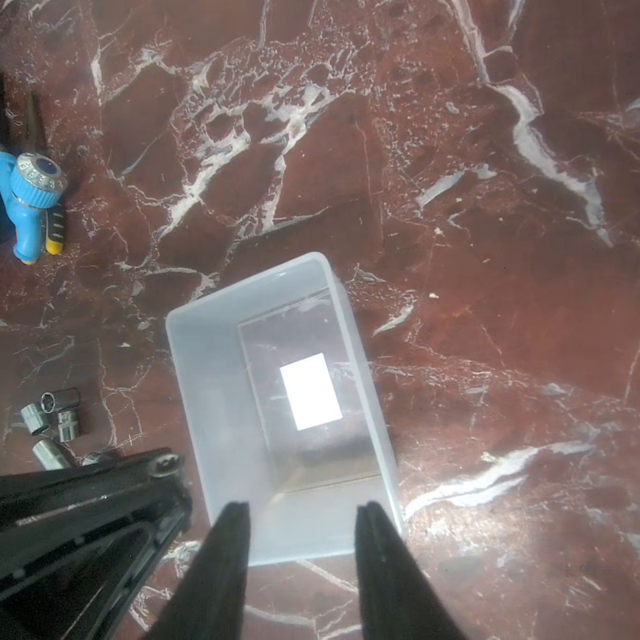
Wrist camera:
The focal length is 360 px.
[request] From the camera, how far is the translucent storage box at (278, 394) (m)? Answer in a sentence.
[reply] Looking through the camera, the translucent storage box at (278, 394) is about 0.275 m away.
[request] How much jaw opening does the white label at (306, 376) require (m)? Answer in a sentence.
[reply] The real-world width of the white label at (306, 376) is close to 0.035 m.
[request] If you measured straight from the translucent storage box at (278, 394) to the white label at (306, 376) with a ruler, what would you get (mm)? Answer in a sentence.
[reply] A string stretched from the translucent storage box at (278, 394) to the white label at (306, 376) would measure 26 mm.
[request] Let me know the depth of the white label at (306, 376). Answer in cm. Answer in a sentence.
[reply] The estimated depth of the white label at (306, 376) from the camera is 26.8 cm.
